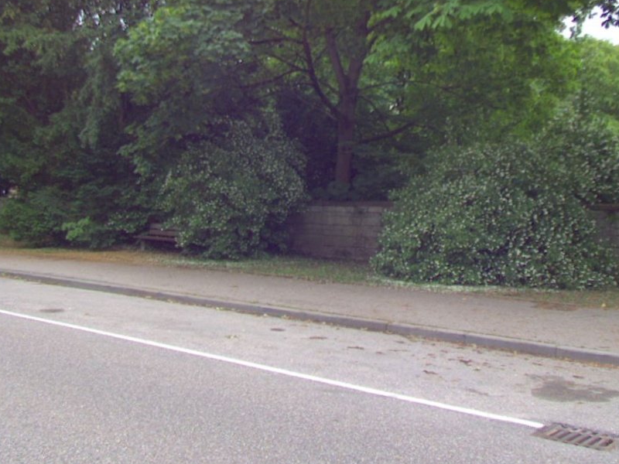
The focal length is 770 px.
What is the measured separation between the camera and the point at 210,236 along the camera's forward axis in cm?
1624

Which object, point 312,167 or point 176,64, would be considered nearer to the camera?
point 176,64

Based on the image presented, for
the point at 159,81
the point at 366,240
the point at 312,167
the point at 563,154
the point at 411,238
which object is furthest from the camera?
the point at 312,167

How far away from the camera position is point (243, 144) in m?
16.6

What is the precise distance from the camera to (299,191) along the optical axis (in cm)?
1649

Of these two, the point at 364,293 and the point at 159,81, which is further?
the point at 159,81

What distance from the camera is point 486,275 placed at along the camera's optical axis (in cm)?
1273

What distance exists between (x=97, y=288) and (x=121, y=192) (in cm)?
662

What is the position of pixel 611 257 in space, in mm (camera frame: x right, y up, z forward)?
(4899, -369, 12941)

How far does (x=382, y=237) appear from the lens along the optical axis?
14.2 metres

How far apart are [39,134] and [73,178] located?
1336mm

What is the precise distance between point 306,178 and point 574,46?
23377 millimetres

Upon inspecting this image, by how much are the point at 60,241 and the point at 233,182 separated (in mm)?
6563

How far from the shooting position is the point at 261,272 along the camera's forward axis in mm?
14681

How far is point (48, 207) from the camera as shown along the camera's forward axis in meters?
18.8

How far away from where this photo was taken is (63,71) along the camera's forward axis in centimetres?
1872

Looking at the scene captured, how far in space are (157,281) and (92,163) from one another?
6.44 meters

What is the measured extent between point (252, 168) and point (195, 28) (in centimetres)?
479

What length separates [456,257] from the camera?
12.7 m

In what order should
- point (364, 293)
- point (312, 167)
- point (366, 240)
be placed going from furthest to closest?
point (312, 167) → point (366, 240) → point (364, 293)

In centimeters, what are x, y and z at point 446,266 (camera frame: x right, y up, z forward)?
(219, -52, 1272)

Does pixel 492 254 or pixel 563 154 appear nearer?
pixel 492 254

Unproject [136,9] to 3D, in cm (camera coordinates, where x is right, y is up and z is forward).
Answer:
(-384, 478, 1659)
